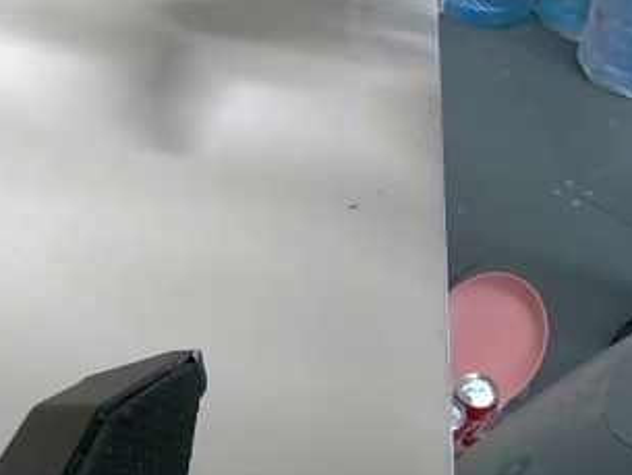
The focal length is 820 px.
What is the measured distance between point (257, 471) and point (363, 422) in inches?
0.80

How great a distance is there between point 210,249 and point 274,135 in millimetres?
44

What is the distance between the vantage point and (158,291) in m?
0.162

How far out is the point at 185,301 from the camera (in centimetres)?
16.0

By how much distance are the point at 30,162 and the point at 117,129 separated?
2.2 centimetres

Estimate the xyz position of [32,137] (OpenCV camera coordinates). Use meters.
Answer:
(-0.065, -0.022, 0.201)

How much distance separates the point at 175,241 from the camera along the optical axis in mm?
174

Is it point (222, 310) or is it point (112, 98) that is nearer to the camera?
point (222, 310)

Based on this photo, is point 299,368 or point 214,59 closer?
point 299,368

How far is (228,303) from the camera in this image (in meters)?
0.160

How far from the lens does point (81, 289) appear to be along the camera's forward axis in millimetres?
162

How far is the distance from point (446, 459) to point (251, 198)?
0.256 ft

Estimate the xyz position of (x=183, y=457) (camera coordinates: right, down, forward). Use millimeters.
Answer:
(-16, 26, 96)

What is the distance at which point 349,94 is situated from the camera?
8.78 inches

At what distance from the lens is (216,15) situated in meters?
0.254

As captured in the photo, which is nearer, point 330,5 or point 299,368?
point 299,368

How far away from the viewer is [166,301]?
0.160 meters

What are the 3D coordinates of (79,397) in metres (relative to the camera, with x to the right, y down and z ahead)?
(-0.023, 0.016, 0.081)

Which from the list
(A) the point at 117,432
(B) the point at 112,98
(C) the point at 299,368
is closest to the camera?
(A) the point at 117,432

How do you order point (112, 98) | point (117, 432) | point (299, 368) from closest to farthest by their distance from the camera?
point (117, 432), point (299, 368), point (112, 98)

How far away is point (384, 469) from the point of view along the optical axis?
0.132m
